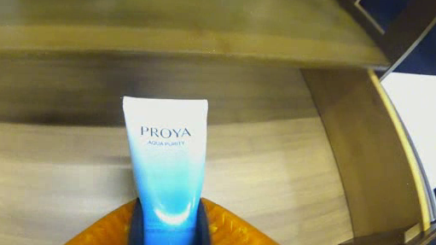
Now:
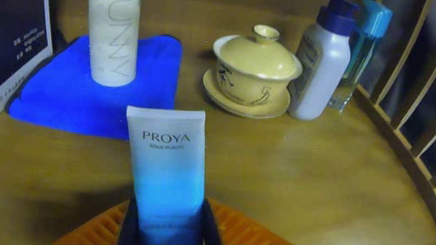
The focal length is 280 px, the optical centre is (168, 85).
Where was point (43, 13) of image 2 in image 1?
out of view
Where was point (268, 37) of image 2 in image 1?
out of view
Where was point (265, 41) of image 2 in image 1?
out of view
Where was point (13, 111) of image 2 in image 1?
out of view
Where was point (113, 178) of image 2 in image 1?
out of view
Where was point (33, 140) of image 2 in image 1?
out of view
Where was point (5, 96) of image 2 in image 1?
out of view
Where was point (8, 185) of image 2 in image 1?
out of view
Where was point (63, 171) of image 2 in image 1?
out of view
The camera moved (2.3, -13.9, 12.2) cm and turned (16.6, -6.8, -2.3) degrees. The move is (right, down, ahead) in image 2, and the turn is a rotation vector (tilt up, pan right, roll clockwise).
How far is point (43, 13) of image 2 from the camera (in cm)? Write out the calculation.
Same point in image 1: out of view, so can't triangulate
Estimated depth ≈ 24.6 cm
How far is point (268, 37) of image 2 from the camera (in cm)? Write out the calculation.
Same point in image 1: out of view, so can't triangulate
Estimated depth ≈ 22.2 cm
